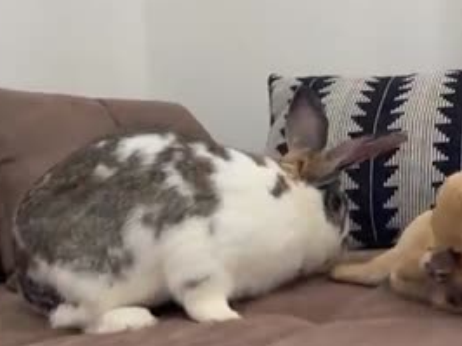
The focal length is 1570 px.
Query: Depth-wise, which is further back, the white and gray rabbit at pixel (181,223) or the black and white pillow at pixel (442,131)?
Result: The black and white pillow
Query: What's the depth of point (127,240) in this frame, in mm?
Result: 1790mm
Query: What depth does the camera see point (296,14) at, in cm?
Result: 288.6cm
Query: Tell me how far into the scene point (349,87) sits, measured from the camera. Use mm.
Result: 2343mm
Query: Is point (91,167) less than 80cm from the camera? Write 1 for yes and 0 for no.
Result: 0
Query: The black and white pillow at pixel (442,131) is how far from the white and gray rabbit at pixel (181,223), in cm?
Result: 52.7cm
